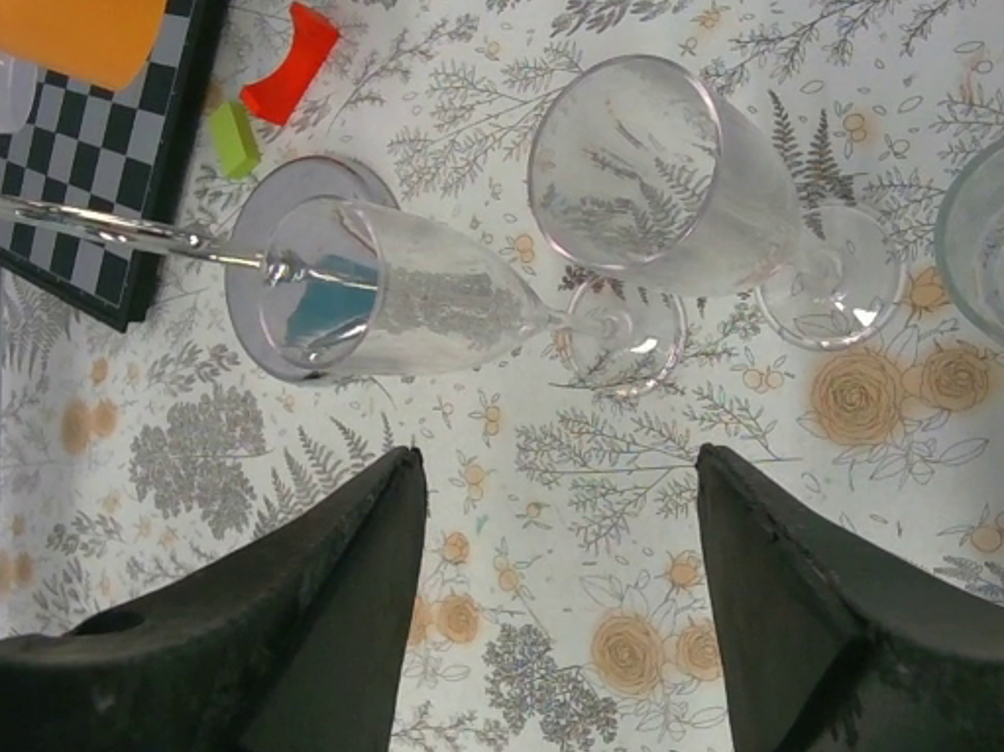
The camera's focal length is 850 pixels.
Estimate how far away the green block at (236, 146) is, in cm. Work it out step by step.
Real size ≈ 5.5 cm
Edges: (223, 104), (245, 176)
Size in the image = √((245 − 223)² + (176 − 104)²) = 75 px
Distance from the camera = focal length × real size / size in the image = 850 × 5.5 / 75 = 62.3 cm
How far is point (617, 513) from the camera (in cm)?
43.3
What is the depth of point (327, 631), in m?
0.090
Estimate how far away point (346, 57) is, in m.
0.548
